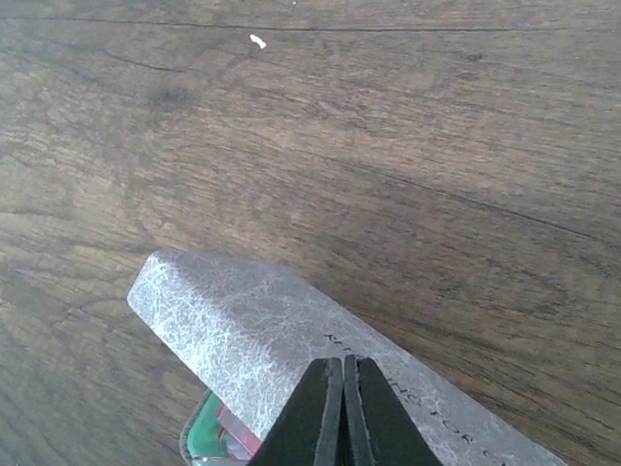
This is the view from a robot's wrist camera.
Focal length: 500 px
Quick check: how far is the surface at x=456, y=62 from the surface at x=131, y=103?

around 20 centimeters

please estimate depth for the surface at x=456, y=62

around 21 centimeters

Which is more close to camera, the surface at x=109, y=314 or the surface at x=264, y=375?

the surface at x=264, y=375

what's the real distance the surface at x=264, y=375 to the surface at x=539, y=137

around 14 centimeters

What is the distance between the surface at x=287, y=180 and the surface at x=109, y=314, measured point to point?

around 12 centimeters

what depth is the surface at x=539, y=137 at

around 18 centimeters

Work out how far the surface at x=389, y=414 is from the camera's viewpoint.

around 7 centimeters

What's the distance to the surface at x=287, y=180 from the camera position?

around 23 centimeters

